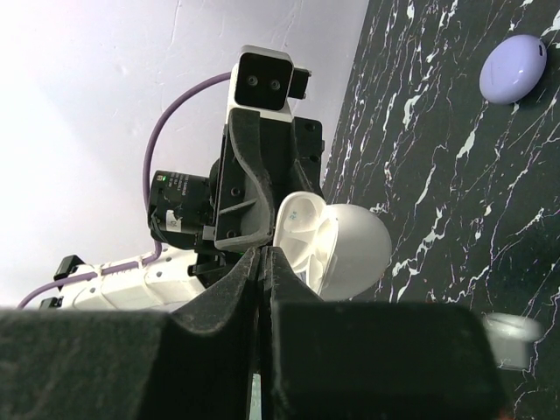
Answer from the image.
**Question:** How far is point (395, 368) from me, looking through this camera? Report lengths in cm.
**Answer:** 3.1 cm

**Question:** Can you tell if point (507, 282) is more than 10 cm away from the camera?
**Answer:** yep

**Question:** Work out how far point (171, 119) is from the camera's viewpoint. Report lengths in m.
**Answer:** 0.673 m

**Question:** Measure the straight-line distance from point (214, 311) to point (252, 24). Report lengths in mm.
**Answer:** 648 mm

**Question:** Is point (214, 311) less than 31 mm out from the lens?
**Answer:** nope

